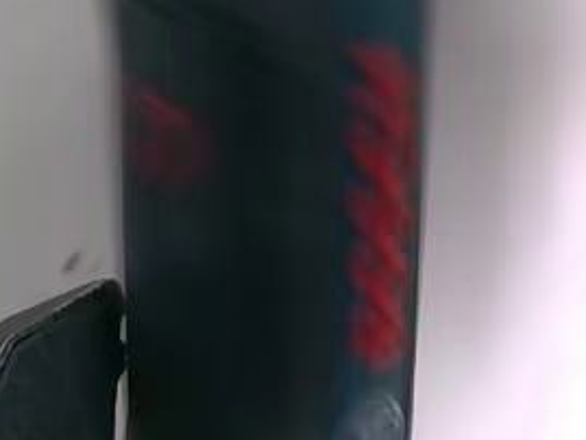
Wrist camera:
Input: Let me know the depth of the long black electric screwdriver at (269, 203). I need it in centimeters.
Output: 8.1 cm
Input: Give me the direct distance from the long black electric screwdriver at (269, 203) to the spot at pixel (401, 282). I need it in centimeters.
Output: 1.9 cm
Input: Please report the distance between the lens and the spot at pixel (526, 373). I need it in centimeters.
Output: 12.0 cm
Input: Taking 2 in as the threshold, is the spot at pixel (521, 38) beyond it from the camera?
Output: yes
